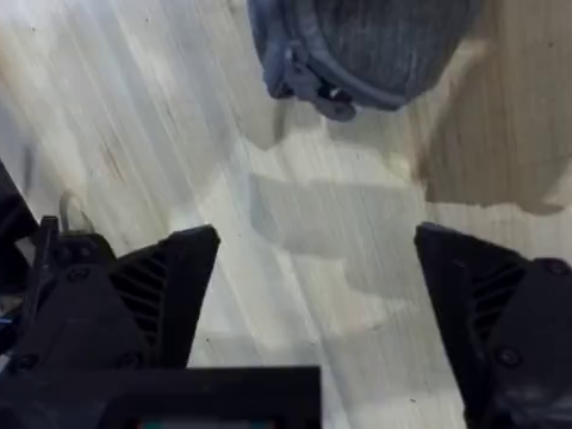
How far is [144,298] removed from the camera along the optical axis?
164mm

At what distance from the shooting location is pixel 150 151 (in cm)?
28.3

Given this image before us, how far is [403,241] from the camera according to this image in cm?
23.7

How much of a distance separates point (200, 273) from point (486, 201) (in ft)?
0.46

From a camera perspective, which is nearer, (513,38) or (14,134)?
(513,38)

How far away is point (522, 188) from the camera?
0.644ft

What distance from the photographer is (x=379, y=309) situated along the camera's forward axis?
267mm

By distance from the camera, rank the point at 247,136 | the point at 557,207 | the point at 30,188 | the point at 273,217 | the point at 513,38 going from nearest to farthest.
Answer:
the point at 513,38
the point at 557,207
the point at 247,136
the point at 273,217
the point at 30,188

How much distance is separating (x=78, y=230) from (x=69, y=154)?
6.9 centimetres

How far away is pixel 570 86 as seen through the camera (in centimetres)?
16.9

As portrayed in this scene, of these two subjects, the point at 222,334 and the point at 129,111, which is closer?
the point at 129,111

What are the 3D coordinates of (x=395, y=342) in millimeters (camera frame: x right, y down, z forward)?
(69, 82, 275)

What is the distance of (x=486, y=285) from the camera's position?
0.15 meters

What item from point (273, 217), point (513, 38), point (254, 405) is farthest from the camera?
point (273, 217)

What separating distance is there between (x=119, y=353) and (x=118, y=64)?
0.627ft

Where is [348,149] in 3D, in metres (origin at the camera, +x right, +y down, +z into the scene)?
(0.032, -0.034, 0.224)

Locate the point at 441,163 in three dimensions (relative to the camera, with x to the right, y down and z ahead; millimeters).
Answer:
(75, -25, 207)

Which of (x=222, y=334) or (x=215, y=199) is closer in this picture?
(x=215, y=199)

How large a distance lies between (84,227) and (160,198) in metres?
0.09

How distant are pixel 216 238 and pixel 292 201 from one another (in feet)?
0.21

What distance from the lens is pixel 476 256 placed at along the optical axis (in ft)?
0.54

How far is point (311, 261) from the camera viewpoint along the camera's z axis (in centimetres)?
27.1

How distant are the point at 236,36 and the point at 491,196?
5.85 inches
